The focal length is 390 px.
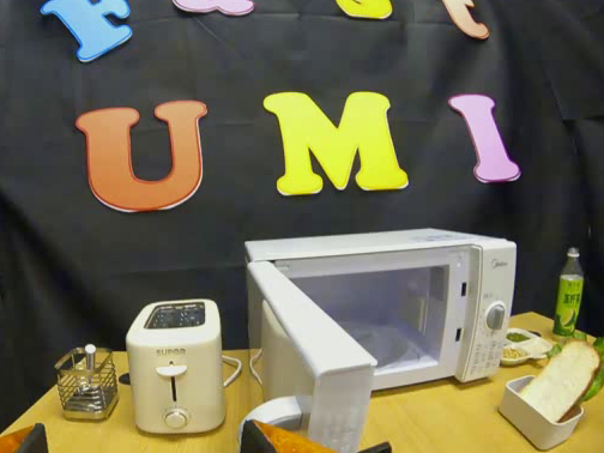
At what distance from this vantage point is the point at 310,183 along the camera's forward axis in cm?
90.7

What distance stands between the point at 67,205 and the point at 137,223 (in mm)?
173

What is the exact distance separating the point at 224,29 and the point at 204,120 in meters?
0.314

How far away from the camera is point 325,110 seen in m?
0.933

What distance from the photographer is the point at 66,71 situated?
76.4 cm

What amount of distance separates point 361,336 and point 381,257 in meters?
0.195

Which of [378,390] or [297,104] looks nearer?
[378,390]

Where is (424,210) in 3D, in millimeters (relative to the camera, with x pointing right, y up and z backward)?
(322, 52, -958)

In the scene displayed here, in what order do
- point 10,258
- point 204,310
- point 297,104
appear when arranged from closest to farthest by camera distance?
point 204,310 → point 10,258 → point 297,104

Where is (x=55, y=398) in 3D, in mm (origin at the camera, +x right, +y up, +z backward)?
(-366, -310, -449)

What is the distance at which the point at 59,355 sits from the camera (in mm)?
726

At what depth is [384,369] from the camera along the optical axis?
55.0cm

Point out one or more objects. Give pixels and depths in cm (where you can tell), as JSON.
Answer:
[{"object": "white microwave", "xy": [410, 303]}, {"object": "wire holder", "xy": [86, 384]}, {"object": "white toaster", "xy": [176, 381], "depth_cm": 39.6}, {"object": "small white dish", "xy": [539, 428]}]

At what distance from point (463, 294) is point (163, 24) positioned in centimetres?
95.9

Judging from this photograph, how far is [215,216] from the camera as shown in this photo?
0.847 metres

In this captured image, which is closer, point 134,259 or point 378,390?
point 378,390

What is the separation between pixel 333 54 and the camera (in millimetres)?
952

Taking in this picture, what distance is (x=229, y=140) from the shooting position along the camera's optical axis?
34.19 inches
